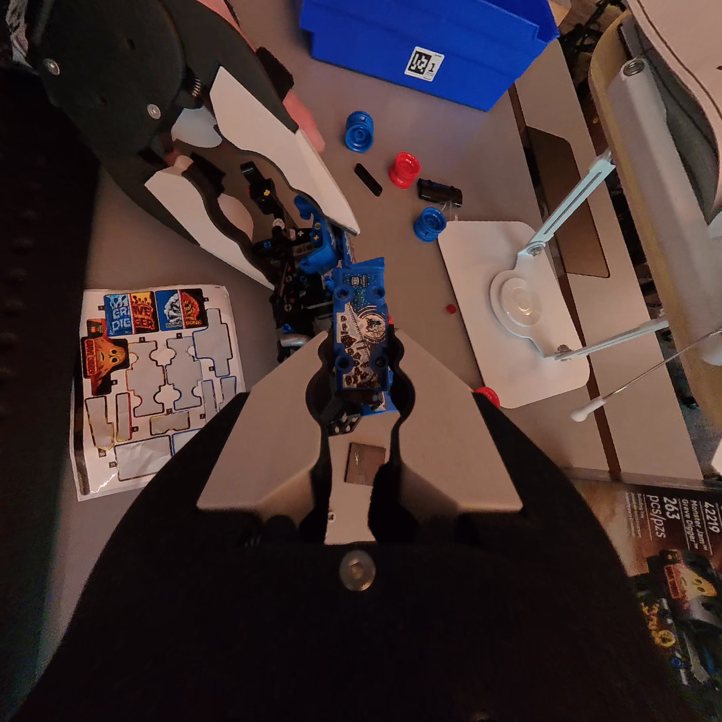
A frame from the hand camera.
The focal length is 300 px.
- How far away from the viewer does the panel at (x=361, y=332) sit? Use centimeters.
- 13.3 cm
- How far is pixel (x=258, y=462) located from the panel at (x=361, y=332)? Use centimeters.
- 7.6 cm
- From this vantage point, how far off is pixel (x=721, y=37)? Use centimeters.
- 17.8 cm
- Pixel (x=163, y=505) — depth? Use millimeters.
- 62 mm
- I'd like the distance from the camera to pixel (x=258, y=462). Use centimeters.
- 7.2 cm
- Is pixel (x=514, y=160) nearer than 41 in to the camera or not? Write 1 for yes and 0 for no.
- 1
